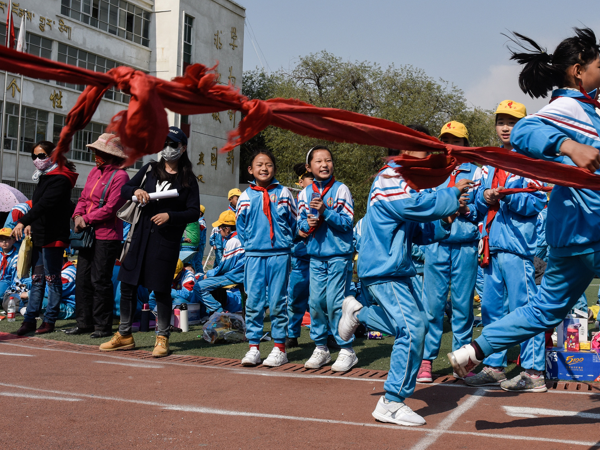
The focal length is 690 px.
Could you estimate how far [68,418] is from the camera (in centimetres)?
480

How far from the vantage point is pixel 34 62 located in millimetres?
2229

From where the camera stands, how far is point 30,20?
111ft

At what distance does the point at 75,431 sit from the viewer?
4476 millimetres

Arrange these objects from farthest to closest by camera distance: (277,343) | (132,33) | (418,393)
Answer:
(132,33)
(277,343)
(418,393)

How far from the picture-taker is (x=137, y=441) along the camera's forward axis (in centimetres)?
427

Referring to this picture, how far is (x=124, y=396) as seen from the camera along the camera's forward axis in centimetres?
554

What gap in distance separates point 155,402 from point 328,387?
5.22ft

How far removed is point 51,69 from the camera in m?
2.24

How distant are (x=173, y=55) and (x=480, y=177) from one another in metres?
37.3

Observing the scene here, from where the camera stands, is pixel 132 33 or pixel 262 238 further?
pixel 132 33

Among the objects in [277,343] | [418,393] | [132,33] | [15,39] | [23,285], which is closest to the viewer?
[418,393]

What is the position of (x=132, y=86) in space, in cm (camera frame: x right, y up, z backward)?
(-57, 47, -236)

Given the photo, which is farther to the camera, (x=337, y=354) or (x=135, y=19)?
(x=135, y=19)

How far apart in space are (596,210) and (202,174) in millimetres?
41177

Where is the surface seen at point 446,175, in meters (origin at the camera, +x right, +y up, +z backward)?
(0.77, 0.26, -3.64)

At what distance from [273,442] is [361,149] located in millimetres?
33971

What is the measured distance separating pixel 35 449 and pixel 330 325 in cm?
395

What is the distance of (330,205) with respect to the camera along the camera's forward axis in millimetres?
7234

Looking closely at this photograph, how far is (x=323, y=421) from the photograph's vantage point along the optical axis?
4862mm

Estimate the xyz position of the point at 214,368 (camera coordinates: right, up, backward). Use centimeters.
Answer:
(-86, -144, -697)

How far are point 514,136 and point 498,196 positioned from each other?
79.1 inches

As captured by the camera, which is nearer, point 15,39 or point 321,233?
point 321,233
